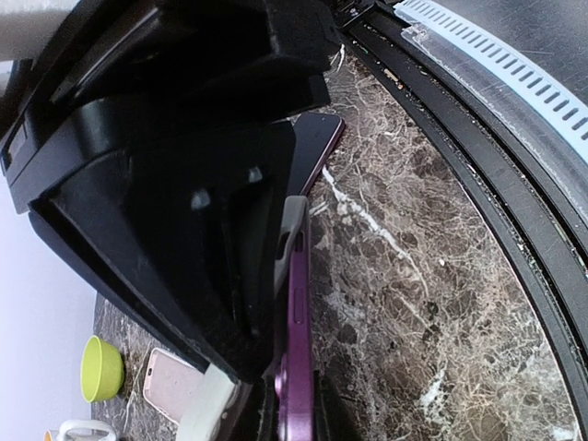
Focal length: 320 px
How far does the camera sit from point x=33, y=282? 0.525 m
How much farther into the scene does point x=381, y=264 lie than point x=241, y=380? 0.147 m
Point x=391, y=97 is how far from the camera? 0.291 m
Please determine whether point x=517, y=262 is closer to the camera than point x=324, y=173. yes
